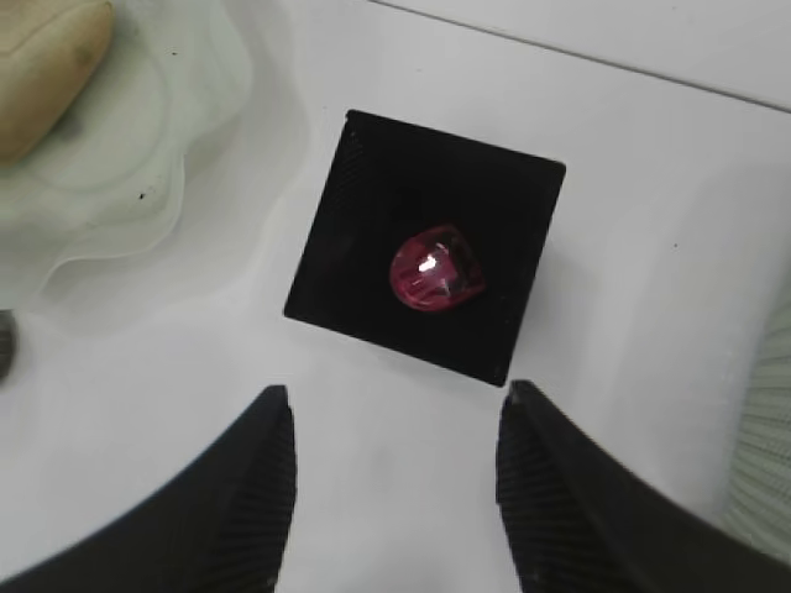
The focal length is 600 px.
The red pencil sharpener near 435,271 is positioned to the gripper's right.
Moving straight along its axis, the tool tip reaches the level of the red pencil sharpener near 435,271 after 120 mm.
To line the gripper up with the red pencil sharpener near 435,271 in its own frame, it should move 20 mm right and 26 mm down.
